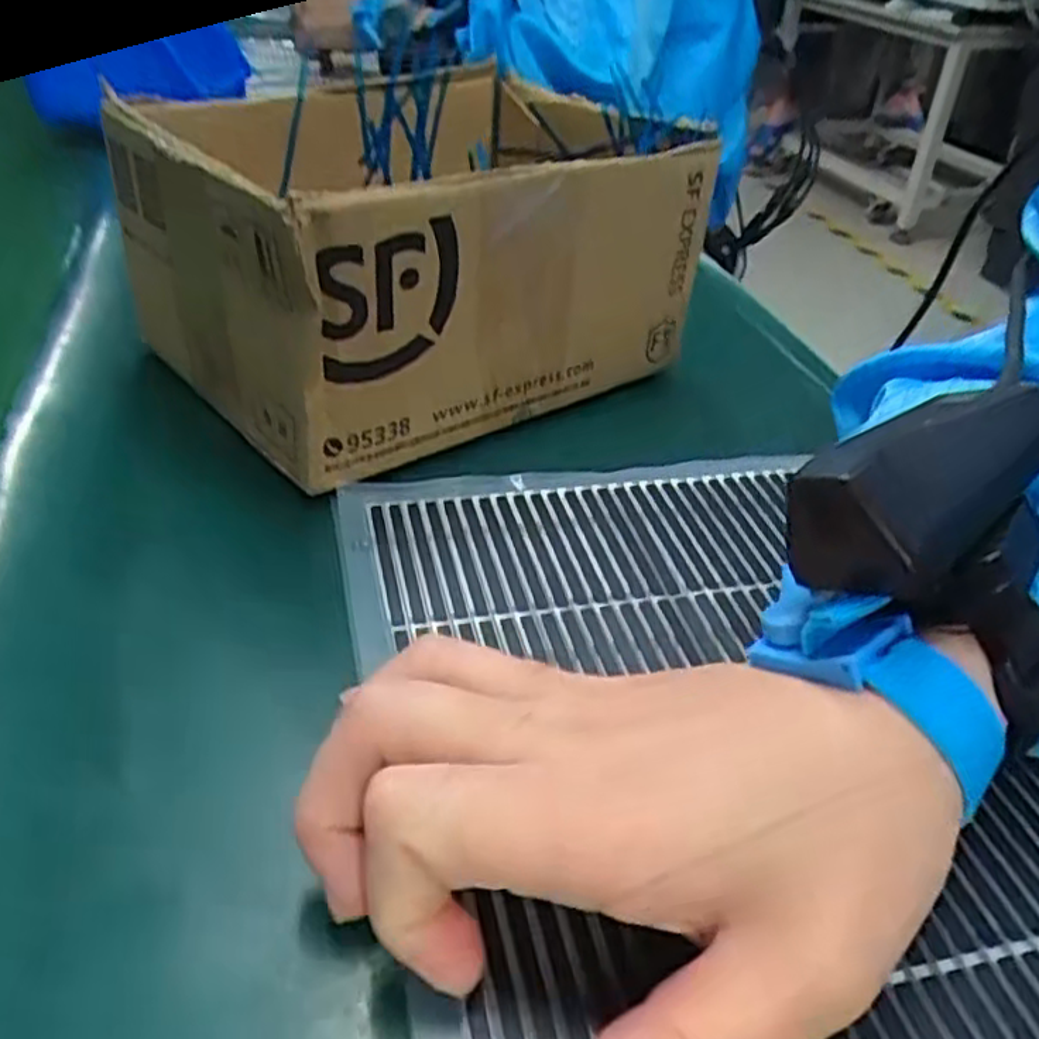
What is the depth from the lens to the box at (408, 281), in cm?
37.6
